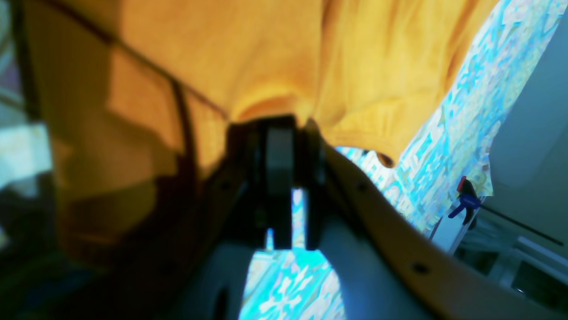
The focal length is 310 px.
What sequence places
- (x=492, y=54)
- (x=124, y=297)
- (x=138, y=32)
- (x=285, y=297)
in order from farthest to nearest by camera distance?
(x=492, y=54)
(x=285, y=297)
(x=138, y=32)
(x=124, y=297)

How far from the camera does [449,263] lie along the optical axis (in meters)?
0.060

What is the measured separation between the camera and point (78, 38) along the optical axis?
0.067m

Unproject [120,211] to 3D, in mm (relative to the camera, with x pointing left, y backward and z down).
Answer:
(48, -93, 15)

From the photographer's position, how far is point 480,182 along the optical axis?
618 mm

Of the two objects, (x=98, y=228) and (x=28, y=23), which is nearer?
(x=28, y=23)

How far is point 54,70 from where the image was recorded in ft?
0.221

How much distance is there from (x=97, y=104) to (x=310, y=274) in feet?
0.669

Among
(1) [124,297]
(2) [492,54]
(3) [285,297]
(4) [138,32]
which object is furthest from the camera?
(2) [492,54]

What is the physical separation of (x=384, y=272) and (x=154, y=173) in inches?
2.72

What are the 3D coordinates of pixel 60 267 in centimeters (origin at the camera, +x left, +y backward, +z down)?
(6.4, -8.9, 3.1)

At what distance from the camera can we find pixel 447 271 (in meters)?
0.058

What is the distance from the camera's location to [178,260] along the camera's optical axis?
6.1 cm

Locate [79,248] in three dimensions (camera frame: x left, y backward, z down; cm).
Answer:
(5.9, -9.0, 2.5)

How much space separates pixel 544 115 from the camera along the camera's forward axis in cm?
53.4

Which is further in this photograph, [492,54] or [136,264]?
[492,54]

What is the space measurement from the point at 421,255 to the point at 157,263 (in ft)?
0.172

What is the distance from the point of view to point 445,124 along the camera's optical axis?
1.021 feet

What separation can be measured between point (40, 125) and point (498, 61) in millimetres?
416

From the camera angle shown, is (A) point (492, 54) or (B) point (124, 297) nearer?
(B) point (124, 297)

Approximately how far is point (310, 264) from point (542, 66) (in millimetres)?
547

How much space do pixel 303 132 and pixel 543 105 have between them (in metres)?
0.617

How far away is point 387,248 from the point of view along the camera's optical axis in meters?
0.063
